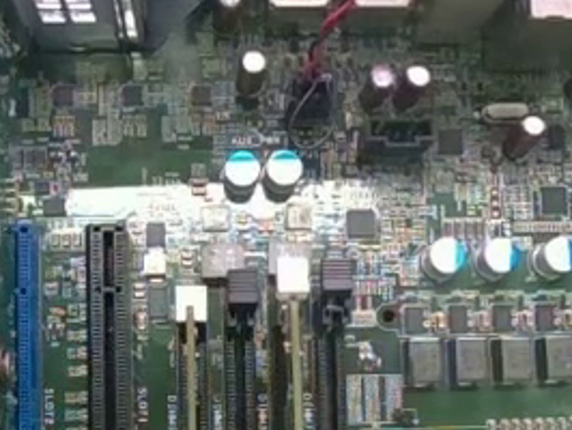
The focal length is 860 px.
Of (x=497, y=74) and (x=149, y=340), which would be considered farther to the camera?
(x=497, y=74)

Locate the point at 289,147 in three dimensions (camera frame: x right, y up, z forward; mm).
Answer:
(1, 15, 202)

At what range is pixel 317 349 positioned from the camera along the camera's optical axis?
0.19 metres

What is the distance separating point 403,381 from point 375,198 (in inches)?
1.68

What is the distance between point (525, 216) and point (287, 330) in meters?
0.06

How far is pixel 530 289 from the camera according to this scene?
7.84 inches

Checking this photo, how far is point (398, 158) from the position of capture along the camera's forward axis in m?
0.20

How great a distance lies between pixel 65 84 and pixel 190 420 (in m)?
0.08

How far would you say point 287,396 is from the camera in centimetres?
18.2

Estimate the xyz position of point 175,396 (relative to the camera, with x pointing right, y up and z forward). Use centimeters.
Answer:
(-2.5, -4.0, 18.6)

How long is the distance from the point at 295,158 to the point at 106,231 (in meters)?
0.04

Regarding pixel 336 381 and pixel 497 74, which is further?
pixel 497 74

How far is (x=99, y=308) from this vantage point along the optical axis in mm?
182

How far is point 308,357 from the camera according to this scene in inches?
7.33

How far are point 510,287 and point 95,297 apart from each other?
0.310ft

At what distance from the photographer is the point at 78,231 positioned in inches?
7.60

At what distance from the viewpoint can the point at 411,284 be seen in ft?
0.65

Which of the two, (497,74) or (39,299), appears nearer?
(39,299)

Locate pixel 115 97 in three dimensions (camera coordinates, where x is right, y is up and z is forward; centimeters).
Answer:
(-4.0, 2.7, 20.1)

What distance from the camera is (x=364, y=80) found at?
0.675ft

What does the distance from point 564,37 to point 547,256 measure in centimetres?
4.7
